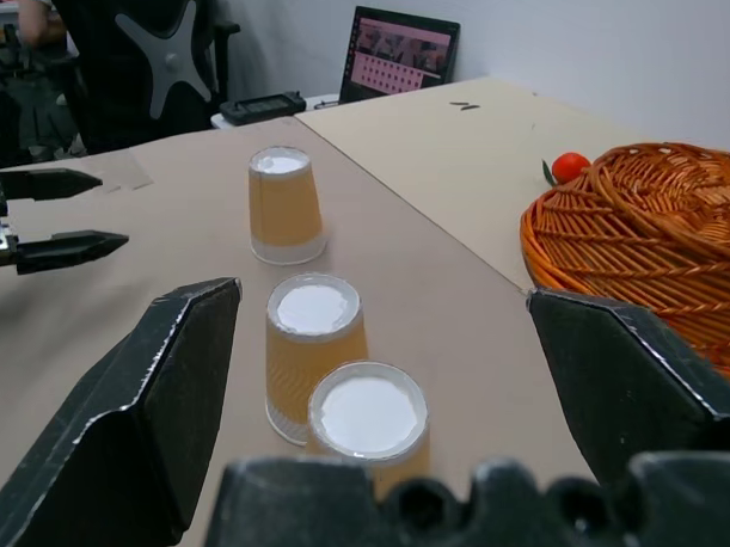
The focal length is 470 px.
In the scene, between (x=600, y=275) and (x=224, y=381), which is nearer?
(x=224, y=381)

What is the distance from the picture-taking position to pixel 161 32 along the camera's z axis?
1.185 m

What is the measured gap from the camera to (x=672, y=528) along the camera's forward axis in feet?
0.159

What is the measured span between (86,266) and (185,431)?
0.410 m

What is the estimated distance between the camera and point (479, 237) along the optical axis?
46.3 cm

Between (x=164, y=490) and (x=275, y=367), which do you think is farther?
(x=275, y=367)

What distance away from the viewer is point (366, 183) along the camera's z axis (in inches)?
21.89

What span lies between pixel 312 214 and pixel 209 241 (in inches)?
4.31

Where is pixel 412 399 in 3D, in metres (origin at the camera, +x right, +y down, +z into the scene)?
(0.022, 0.058, 0.219)

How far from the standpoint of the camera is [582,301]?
0.084 metres

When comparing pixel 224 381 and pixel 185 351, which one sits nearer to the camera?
pixel 185 351

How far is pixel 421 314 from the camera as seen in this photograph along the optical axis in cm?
37.1

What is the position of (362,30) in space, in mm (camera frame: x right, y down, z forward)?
(-5, -544, 1042)

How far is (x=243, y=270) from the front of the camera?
1.364 ft

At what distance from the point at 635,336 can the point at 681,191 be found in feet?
1.261

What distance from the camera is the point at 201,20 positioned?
1.240 metres

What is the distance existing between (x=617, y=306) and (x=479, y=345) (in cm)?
27.3

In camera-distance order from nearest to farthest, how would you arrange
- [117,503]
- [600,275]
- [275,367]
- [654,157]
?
[117,503] < [275,367] < [600,275] < [654,157]

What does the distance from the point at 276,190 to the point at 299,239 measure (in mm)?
52

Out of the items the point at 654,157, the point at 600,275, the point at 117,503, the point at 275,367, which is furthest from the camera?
the point at 654,157

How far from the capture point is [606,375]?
0.076m

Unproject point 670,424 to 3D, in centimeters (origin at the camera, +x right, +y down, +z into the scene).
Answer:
(4.2, 2.1, 6.4)

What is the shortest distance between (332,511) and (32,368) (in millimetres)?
358
